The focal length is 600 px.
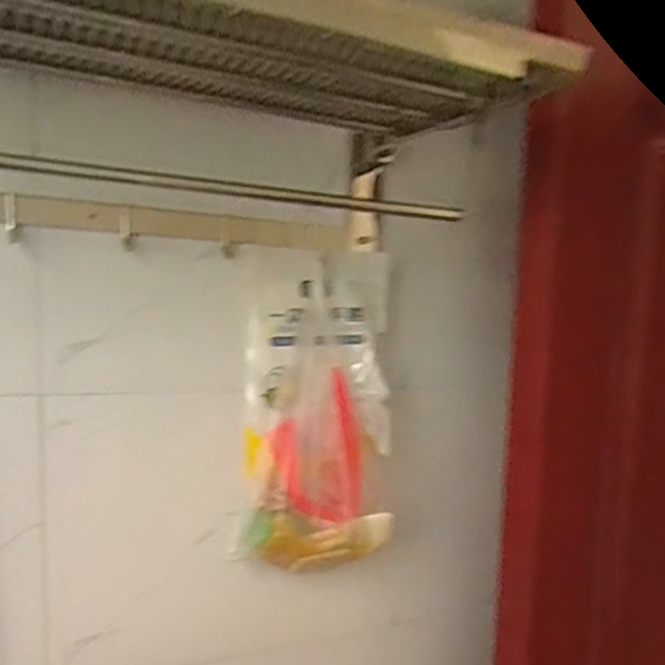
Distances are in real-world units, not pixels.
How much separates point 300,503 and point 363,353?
0.586ft

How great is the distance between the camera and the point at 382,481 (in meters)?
0.726

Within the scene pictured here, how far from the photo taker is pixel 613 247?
73.0 cm

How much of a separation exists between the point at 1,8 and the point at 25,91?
14.2 centimetres

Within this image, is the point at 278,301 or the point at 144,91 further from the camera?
the point at 278,301

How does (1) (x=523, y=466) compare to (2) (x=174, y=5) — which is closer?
(2) (x=174, y=5)

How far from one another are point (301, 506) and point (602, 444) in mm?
342

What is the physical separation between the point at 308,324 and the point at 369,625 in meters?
0.371

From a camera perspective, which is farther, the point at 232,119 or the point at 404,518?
the point at 404,518

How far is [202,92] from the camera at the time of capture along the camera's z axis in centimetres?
56.8

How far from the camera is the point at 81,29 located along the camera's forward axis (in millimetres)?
435

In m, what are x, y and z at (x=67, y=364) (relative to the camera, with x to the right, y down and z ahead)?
(-0.250, 0.030, 0.536)

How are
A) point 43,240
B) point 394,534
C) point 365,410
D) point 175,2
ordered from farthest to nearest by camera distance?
1. point 394,534
2. point 365,410
3. point 43,240
4. point 175,2

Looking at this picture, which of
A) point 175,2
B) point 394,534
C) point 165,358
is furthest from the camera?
point 394,534

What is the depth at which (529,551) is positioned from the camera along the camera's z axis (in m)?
0.687

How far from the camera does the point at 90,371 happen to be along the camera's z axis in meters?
0.550

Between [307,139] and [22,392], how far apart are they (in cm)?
39.1

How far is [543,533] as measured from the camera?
2.264ft

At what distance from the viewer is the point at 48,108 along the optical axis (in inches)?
21.89

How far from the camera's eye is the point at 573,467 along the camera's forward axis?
70.2 cm

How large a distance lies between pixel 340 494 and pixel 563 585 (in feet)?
0.895

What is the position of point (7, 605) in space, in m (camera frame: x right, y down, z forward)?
(-0.308, 0.261, 0.500)

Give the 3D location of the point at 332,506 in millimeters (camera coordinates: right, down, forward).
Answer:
(0, 186, 630)
